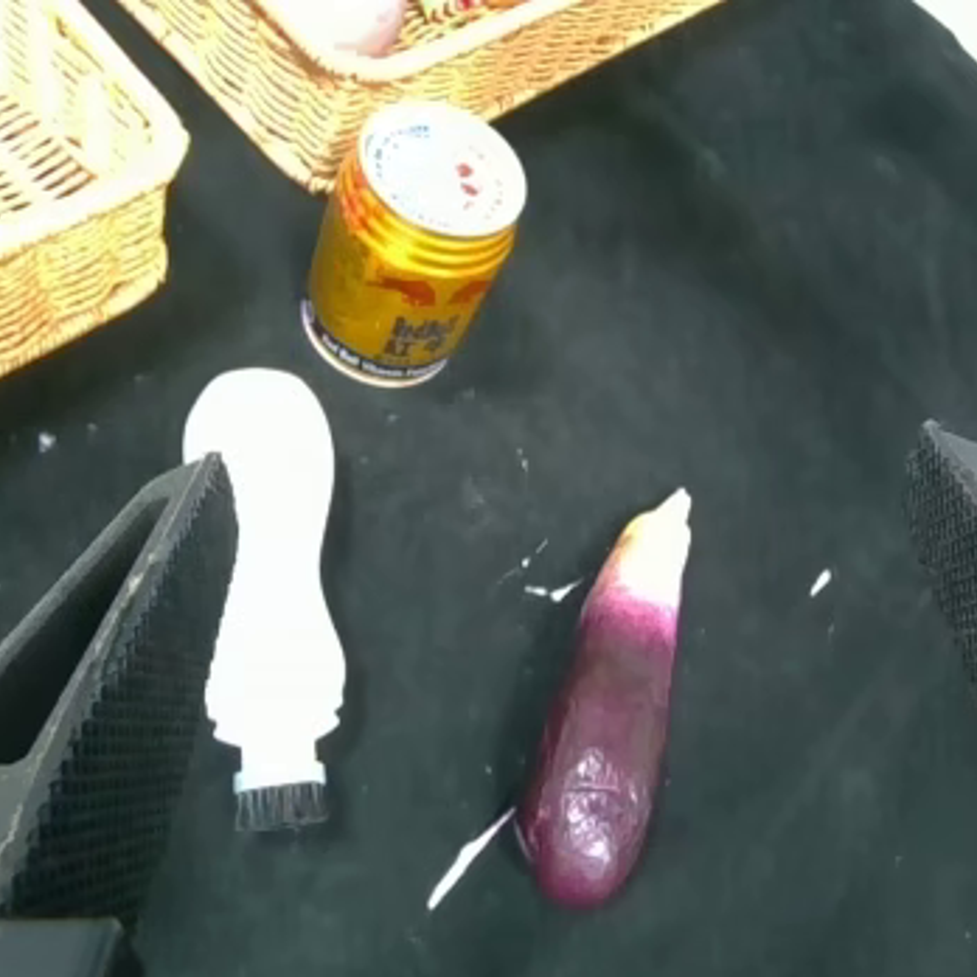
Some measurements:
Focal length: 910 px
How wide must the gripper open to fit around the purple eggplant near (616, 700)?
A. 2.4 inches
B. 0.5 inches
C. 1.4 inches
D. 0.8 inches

C

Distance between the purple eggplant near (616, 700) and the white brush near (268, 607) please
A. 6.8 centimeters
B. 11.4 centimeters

B

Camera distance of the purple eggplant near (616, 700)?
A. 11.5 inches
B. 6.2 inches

A

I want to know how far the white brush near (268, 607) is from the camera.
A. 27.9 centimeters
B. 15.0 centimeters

A

